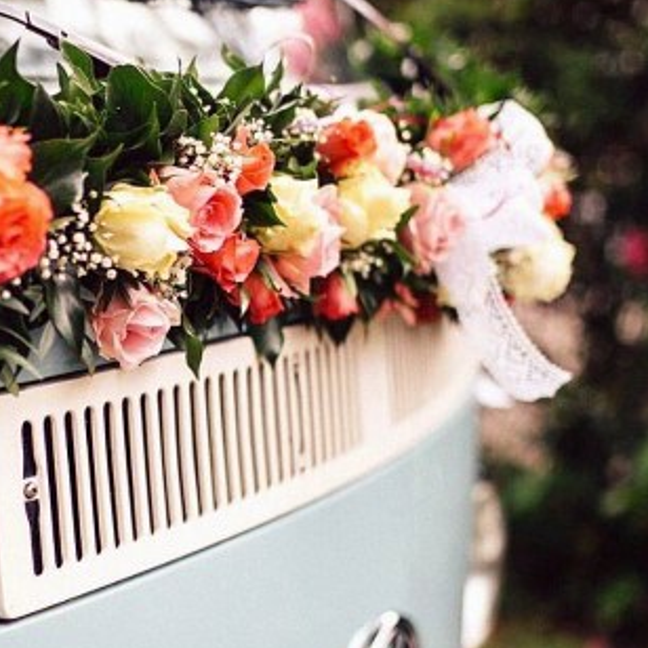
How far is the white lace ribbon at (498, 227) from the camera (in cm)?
175.8
